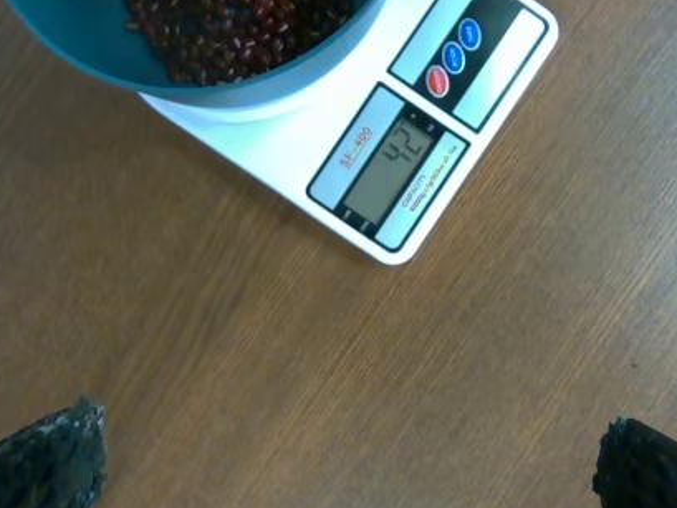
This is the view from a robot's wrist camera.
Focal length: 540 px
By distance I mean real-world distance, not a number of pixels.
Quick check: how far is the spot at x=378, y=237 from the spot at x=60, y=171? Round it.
19 centimetres
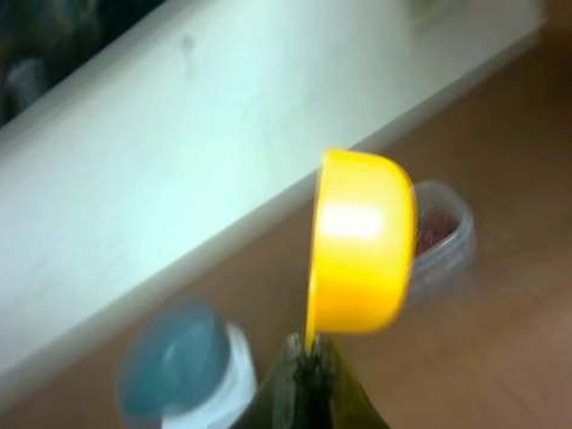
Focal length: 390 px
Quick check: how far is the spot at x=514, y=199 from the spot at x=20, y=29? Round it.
77 centimetres
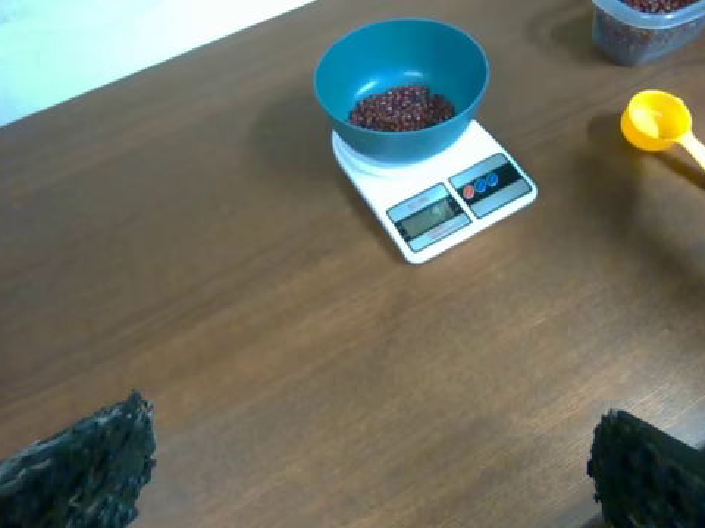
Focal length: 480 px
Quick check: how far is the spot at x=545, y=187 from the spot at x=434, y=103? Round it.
15 centimetres
